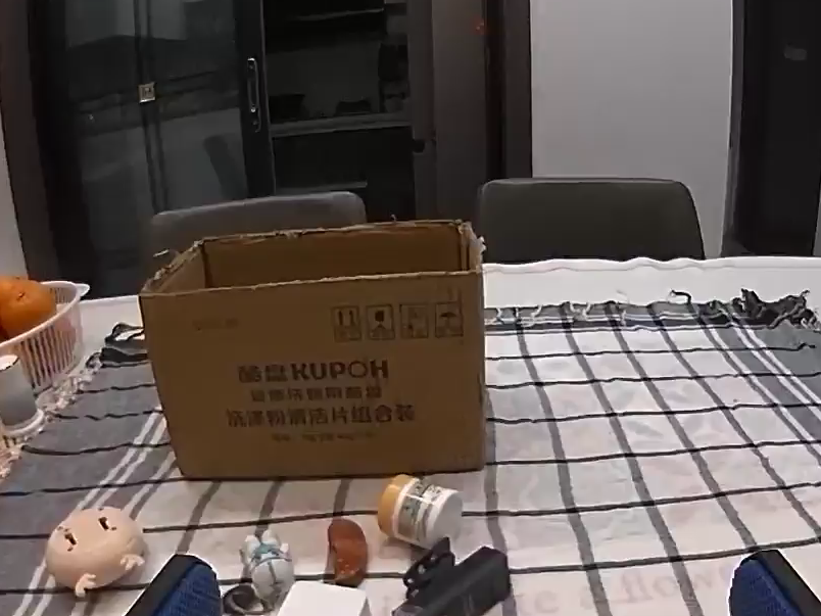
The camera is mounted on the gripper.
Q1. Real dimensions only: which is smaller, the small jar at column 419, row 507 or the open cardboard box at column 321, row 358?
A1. the small jar

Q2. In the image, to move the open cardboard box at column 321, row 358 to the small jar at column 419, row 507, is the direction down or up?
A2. down

